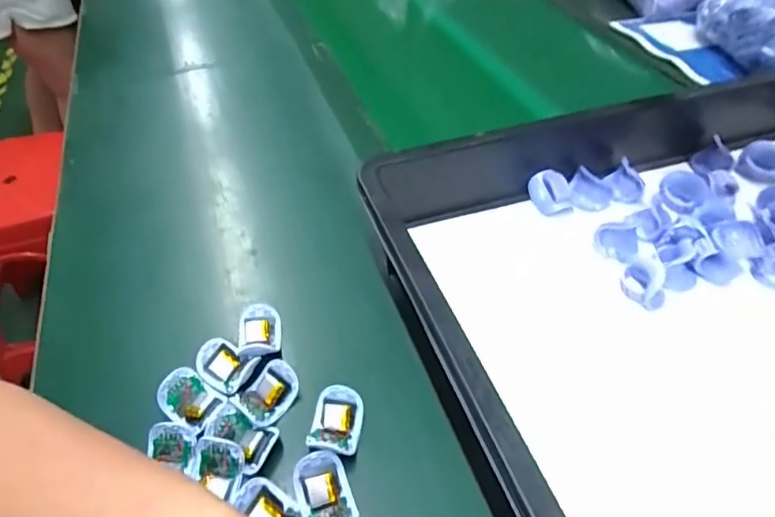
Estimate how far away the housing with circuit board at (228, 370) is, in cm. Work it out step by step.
Edges: (198, 352), (249, 379)
Actual size ≈ 4.0 cm
Size in the image = √((249 - 198)² + (379 - 352)²) = 58 px
Focal length ≈ 520 px
Distance = focal length × actual size / size in the image = 520 × 4.0 / 58 = 35.9 cm
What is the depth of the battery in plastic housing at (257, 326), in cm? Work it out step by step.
Edges: (259, 303), (259, 354)
Actual size ≈ 3.8 cm
Size in the image = 354 - 303 = 51 px
Distance = focal length × actual size / size in the image = 520 × 3.8 / 51 = 38.7 cm
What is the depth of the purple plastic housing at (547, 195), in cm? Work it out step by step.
Edges: (550, 169), (550, 216)
Actual size ≈ 4.2 cm
Size in the image = 216 - 169 = 47 px
Distance = focal length × actual size / size in the image = 520 × 4.2 / 47 = 46.5 cm
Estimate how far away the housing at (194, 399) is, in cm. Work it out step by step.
Edges: (164, 378), (208, 419)
Actual size ≈ 3.9 cm
Size in the image = √((208 - 164)² + (419 - 378)²) = 60 px
Distance = focal length × actual size / size in the image = 520 × 3.9 / 60 = 33.8 cm
